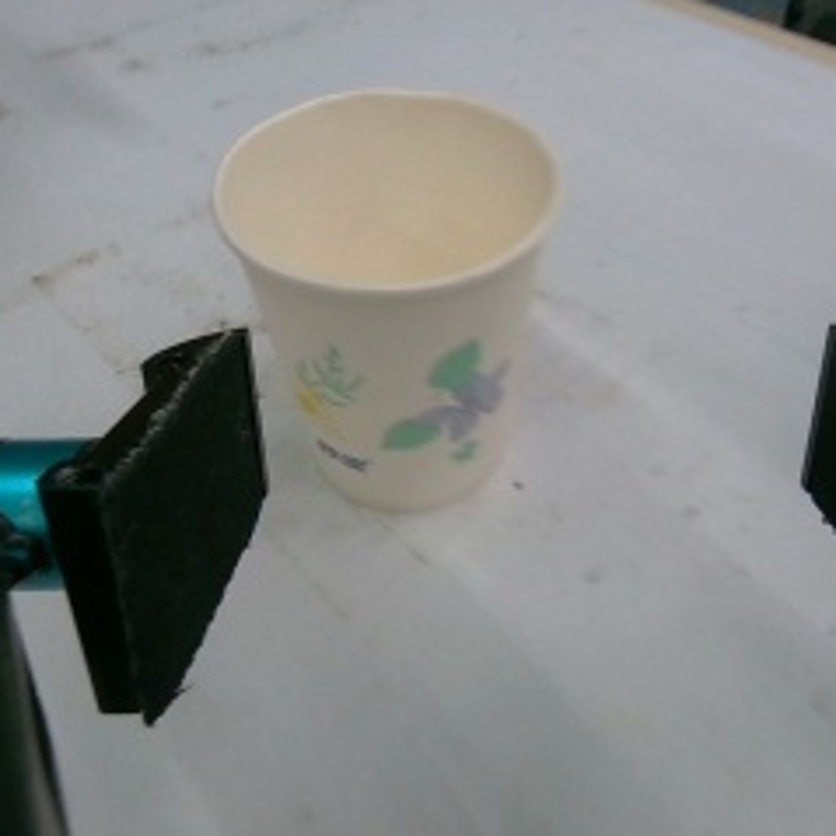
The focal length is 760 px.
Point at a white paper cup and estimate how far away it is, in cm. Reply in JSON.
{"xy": [386, 194], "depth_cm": 18.5}
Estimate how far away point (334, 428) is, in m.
0.17
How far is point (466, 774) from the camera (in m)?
0.15
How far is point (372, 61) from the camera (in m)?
0.38
